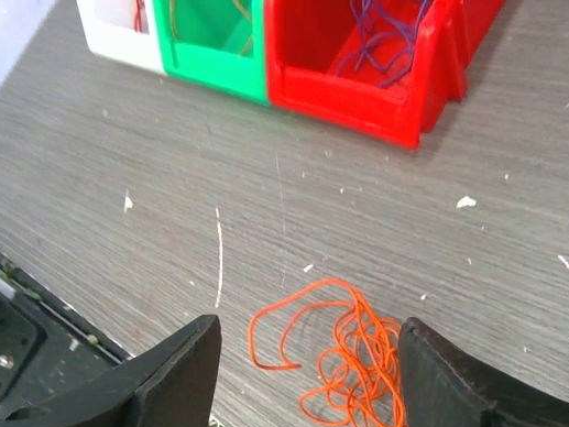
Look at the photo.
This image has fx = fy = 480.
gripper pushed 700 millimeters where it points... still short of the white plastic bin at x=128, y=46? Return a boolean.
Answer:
false
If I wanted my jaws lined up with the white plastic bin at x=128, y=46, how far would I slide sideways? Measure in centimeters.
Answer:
16.2 centimeters left, more or less.
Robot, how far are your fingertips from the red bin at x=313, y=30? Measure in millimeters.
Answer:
258 millimeters in a straight line.
